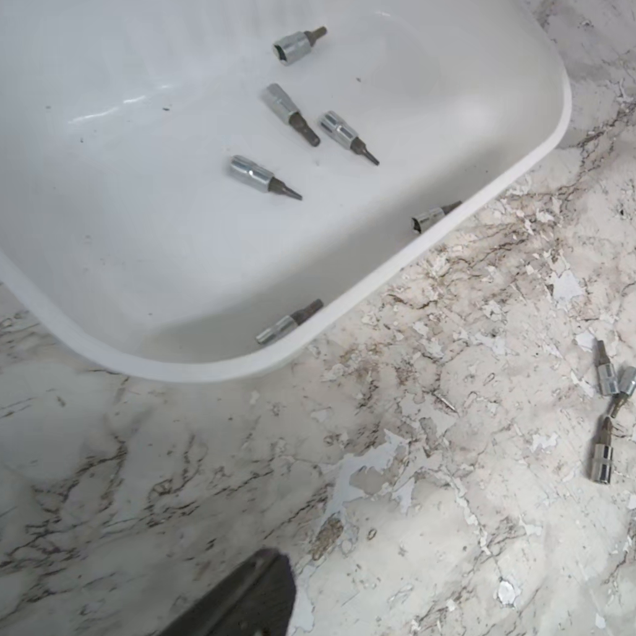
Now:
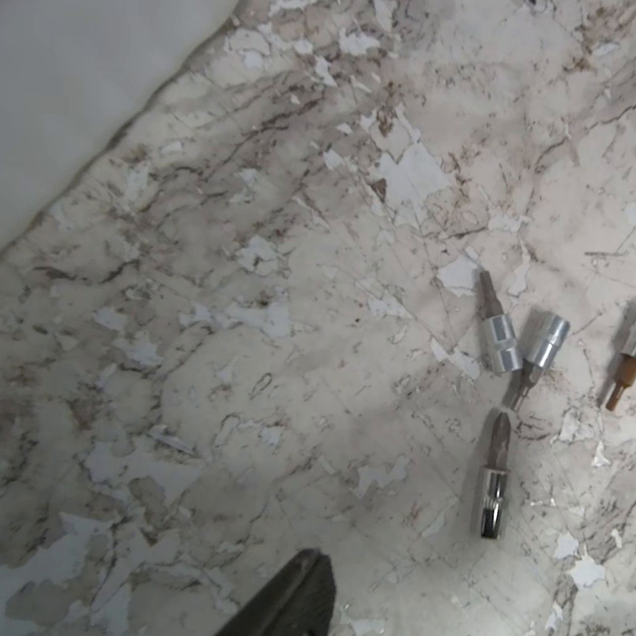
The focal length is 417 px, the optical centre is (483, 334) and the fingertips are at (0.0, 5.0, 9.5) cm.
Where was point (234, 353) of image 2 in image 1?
[477, 358]
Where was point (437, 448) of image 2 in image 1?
[572, 432]
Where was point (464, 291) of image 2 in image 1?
[587, 349]
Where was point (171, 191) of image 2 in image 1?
[455, 269]
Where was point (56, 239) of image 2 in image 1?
[400, 282]
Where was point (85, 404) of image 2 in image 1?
[403, 371]
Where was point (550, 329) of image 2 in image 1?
[632, 375]
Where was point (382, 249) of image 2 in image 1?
[550, 319]
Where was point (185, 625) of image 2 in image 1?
[440, 509]
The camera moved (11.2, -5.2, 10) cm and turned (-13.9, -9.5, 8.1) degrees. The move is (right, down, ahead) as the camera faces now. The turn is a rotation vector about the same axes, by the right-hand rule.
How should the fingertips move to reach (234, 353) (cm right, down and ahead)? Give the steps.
In image 1: (477, 358)
Lens distortion: small
Corrected for the turn = (477, 358) rotated by (13.9, 9.5, -8.1) degrees = (543, 251)
Shift in x = 543 - 234 = 309 px
Pixels from centre = 543 - 483 = 60 px
Depth = (focal length × move right - pixels from centre × move ahead) / shift = (417 × 11.2 - 60 × 10) / 309 = (4670.4 - 600) / 309 = 4070.4 / 309 = 13.2 cm
Right of the camera = (x - centre x) × depth / focal length = (234 - 483) × 13.2 / 417 = -7.9 cm
Down from the camera = (y - centre y) × depth / focal length = (353 - 334) × 13.2 / 417 = 0.6 cm
Offset = (right, down, depth) - fingertips = (-7.9, 0.6, 13.2) - (0.0, 5.0, 9.5) = (-7.9, -4.4, 3.7) cm
If I closed now, would that point be between the fingertips? no
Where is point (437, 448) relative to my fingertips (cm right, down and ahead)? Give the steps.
In image 1: (572, 432)
Lens distortion: small
Corrected for the turn = (572, 432) rotated by (13.9, 9.5, -8.1) degrees = (651, 313)
Shift in x = 651 - 437 = 214 px
Pixels from centre = 651 - 483 = 168 px
Depth = (focal length × move right - pixels from centre × move ahead) / shift = (417 × 11.2 - 168 × 10) / 214 = (4670.4 - 1680) / 214 = 2990.4 / 214 = 14.0 cm
Right of the camera ≈ -1.5 cm
Down from the camera ≈ 3.6 cm
Offset = (right, down, depth) - fingertips = (-1.5, 3.6, 14.0) - (0.0, 5.0, 9.5) = (-1.5, -1.4, 4.5) cm
If I closed now, would that point be between the fingertips? no
